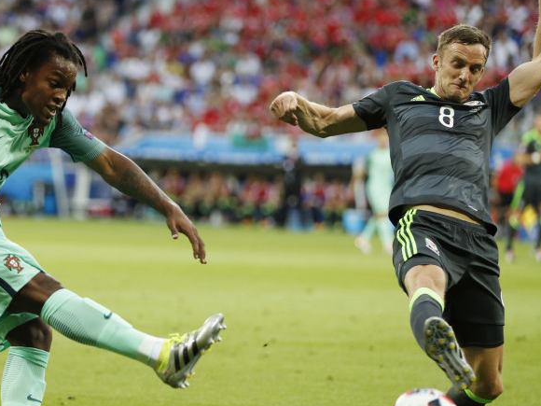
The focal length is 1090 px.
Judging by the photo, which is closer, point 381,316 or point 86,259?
point 381,316

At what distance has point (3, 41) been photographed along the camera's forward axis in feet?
135

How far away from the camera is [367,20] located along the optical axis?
120 ft

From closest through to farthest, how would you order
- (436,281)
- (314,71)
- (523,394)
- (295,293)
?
(436,281), (523,394), (295,293), (314,71)

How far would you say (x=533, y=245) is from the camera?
2780 centimetres

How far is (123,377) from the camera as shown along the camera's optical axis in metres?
8.25

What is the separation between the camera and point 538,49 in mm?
5956

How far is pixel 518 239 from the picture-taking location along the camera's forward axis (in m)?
30.0

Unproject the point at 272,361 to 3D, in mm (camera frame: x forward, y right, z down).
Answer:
(9016, 19, 1307)

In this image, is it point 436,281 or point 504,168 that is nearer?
point 436,281

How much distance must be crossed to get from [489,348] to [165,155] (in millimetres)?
28335

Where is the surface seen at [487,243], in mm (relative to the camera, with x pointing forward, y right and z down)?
(5529, 1083, 201)

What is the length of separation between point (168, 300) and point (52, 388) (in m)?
5.42

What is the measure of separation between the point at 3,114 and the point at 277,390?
135 inches

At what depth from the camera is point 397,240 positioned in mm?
5521

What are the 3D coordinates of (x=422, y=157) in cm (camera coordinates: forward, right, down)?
(563, 77, -23)

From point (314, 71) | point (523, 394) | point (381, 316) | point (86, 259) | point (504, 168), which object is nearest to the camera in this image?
point (523, 394)

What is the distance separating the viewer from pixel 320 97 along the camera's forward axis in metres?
33.8

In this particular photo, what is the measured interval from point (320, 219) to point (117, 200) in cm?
676

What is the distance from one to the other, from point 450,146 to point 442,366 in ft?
4.72

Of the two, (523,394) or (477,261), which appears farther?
(523,394)

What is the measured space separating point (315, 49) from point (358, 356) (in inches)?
1099

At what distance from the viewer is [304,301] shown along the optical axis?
13.5 meters
